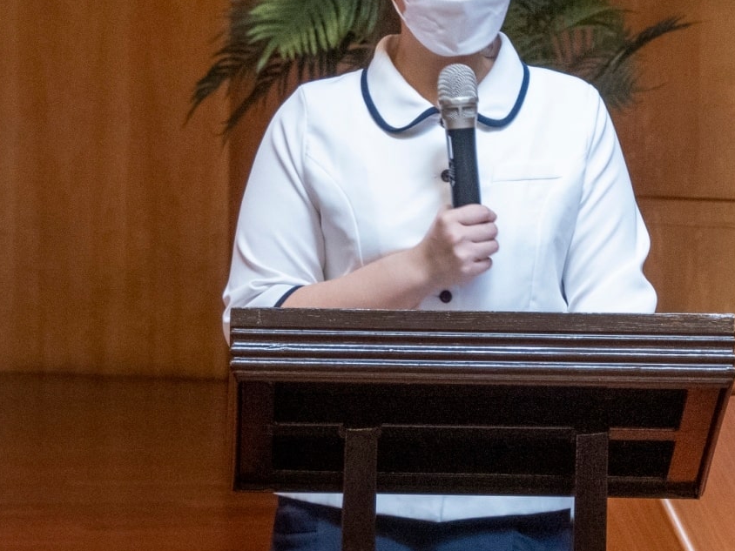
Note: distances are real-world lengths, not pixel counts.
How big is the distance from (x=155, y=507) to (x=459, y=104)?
6358 millimetres

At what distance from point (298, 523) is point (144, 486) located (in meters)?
6.73

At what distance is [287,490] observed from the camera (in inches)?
174

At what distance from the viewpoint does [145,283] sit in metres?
15.6

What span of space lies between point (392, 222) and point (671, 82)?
248 inches

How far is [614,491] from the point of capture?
431 cm

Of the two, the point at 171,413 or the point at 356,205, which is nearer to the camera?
the point at 356,205

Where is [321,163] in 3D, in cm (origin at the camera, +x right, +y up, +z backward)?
(-5, 12, -480)

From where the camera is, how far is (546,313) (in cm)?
394

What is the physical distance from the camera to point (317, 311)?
393 centimetres

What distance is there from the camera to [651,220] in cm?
1119

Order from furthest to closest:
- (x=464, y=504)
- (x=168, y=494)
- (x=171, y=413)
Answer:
1. (x=171, y=413)
2. (x=168, y=494)
3. (x=464, y=504)

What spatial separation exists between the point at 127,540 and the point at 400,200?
515cm

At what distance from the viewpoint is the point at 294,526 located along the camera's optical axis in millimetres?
4681

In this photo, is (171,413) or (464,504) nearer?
(464,504)

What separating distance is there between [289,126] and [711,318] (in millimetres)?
976

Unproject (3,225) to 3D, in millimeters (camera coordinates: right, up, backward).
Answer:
(-1261, 175, -15696)

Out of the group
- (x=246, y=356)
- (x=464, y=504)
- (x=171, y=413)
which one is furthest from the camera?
(x=171, y=413)

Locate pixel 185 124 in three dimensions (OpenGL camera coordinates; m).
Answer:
(-0.53, 0.44, -13.24)

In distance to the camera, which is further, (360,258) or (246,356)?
(360,258)

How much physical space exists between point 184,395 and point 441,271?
10614 millimetres

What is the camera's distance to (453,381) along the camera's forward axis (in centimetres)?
396

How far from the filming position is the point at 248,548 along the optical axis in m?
9.80
